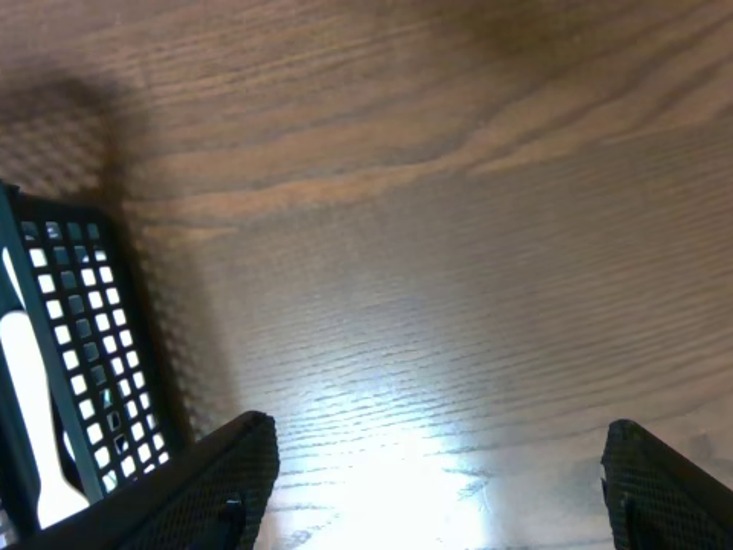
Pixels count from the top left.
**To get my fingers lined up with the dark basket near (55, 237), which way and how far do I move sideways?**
Left: 18.5 cm

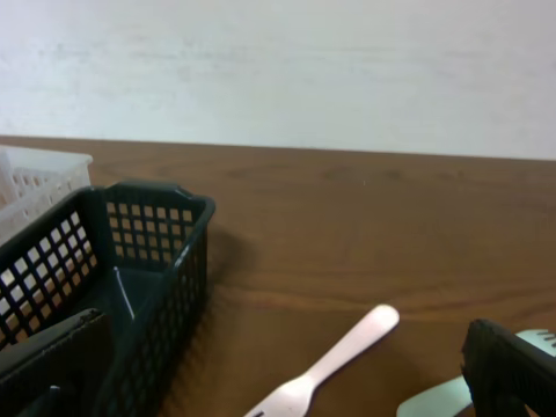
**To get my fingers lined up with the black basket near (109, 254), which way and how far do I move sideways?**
Left: 16.5 cm

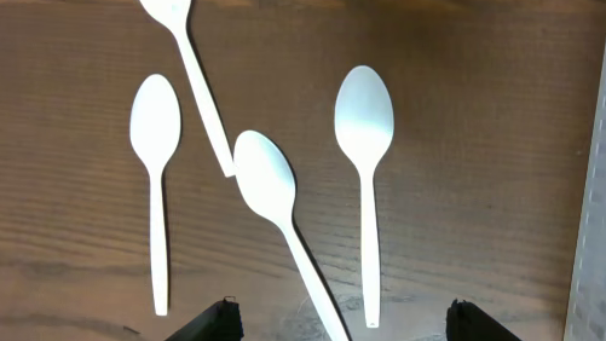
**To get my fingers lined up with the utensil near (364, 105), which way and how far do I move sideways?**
Right: 1.7 cm

